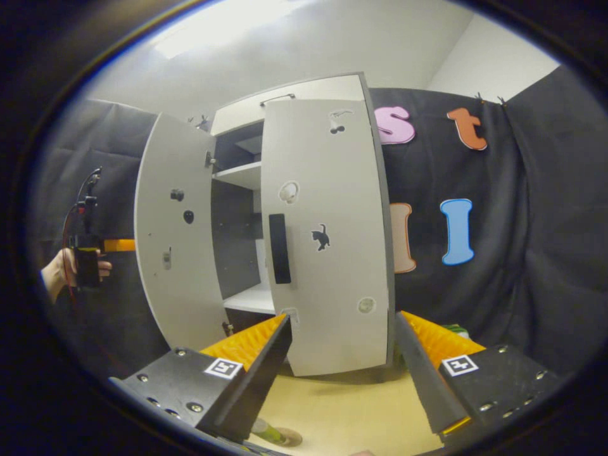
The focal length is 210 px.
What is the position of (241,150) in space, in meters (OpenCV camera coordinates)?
(-0.263, -0.349, 0.740)

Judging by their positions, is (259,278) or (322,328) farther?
(259,278)

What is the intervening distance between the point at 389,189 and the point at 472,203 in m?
0.377

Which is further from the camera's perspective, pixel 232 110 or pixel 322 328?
pixel 232 110

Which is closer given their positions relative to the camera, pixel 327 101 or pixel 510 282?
pixel 327 101

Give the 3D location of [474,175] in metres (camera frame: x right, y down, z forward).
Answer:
(0.712, -0.272, 0.615)

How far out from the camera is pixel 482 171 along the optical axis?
59.8cm

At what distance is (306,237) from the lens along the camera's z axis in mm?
426

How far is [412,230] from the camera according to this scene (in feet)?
2.366

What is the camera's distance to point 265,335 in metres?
0.114

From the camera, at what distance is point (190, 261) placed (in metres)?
0.491

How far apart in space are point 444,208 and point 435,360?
2.634 feet

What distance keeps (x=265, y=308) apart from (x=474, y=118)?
1.286 meters

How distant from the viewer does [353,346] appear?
1.404 ft

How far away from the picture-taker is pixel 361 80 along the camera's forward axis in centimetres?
43.4

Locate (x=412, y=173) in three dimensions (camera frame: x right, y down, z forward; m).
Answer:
(0.430, -0.259, 0.709)

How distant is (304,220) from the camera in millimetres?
425

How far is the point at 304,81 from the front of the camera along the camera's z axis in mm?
496

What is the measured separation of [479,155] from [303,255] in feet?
2.957

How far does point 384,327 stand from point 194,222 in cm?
59.8

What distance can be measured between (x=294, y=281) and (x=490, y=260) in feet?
2.796
